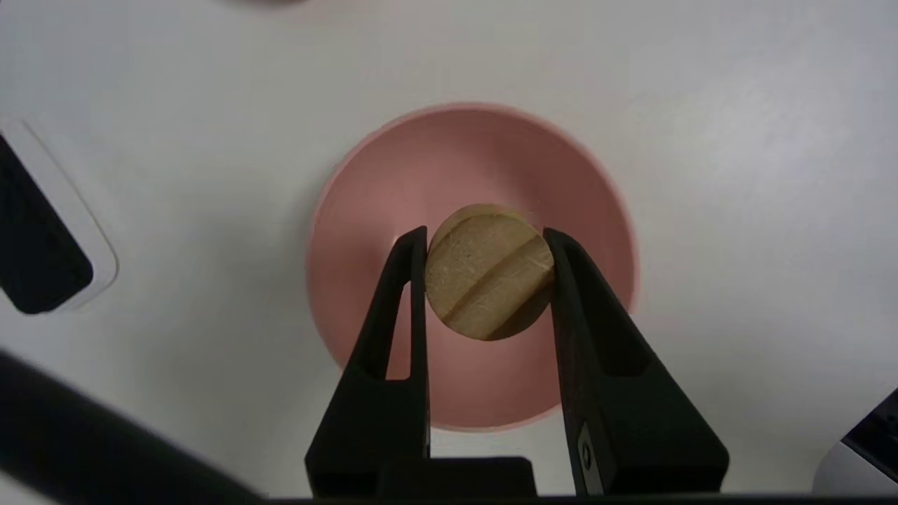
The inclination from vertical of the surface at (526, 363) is 23 deg.
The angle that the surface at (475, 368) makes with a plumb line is 27 deg.
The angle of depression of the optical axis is 79 deg.
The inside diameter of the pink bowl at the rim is 14 centimeters.
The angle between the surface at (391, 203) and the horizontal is 52 deg.
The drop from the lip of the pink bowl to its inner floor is 6 centimeters.
